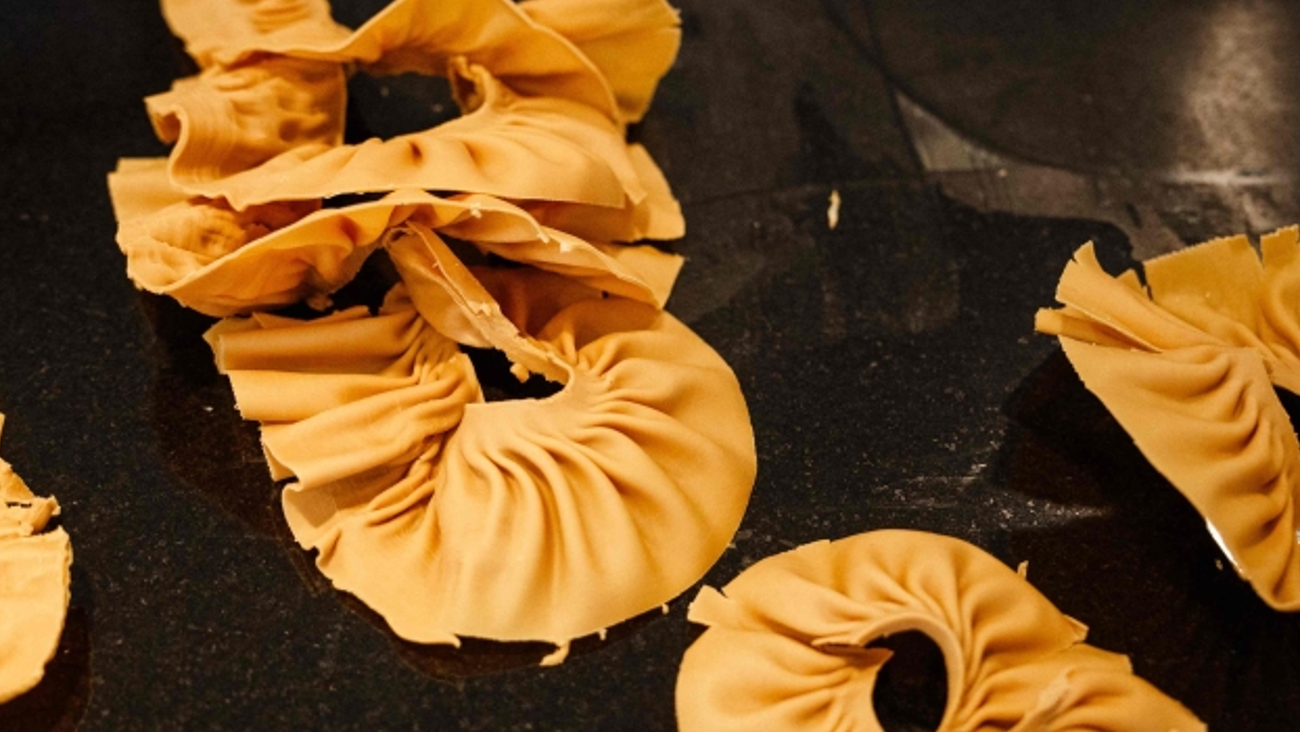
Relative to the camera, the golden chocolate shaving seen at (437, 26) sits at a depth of 30 centimeters.
